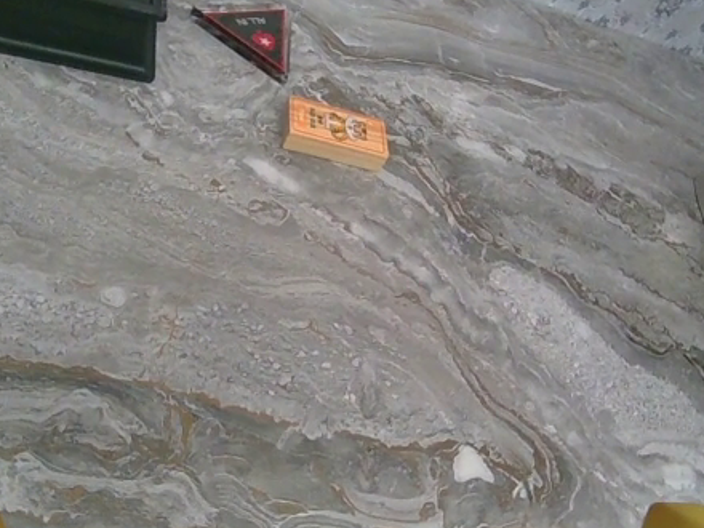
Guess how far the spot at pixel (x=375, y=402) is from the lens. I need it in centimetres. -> 29.0 cm
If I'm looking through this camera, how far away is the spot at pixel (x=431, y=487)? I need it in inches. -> 10.9 in
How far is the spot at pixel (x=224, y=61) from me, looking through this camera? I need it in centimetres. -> 37.5 cm
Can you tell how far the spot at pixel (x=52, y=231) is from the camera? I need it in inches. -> 10.6 in
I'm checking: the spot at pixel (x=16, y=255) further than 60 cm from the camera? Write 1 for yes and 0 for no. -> 0
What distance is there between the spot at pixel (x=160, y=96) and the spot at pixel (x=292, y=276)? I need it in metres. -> 0.125 m
